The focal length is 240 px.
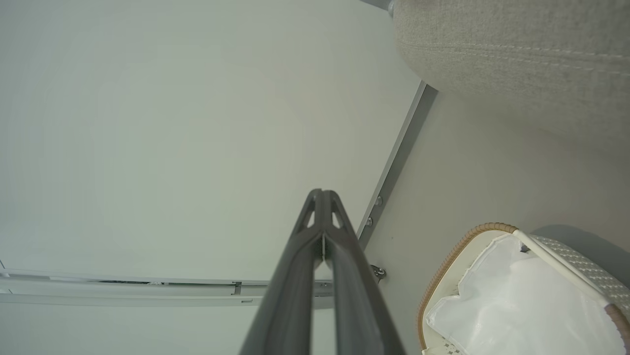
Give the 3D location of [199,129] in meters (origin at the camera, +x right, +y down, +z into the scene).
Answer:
(-0.314, -0.176, 0.639)

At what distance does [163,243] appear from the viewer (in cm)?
80.6

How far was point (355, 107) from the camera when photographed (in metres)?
0.664

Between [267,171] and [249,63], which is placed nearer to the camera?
[249,63]

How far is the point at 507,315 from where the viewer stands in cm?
39.6

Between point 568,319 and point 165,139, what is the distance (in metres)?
0.877

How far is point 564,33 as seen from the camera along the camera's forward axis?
0.137 meters

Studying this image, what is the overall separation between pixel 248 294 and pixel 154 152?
0.628 m

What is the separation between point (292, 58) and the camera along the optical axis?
0.585 meters

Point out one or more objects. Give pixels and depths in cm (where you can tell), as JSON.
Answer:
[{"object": "seat", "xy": [516, 59], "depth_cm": 17.6}, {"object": "liner sheet", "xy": [516, 305], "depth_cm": 38.6}, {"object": "basket", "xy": [457, 252]}]

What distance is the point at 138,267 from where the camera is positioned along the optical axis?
84.3 centimetres

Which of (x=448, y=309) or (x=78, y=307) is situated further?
(x=78, y=307)

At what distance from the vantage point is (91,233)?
0.733 meters

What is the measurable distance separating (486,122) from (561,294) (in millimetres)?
405

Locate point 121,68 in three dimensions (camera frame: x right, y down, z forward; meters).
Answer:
(-0.452, -0.294, 0.536)

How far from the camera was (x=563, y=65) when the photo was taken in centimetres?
14.6

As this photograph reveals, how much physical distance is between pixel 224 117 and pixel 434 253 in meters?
0.687

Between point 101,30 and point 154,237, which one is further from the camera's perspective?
point 154,237
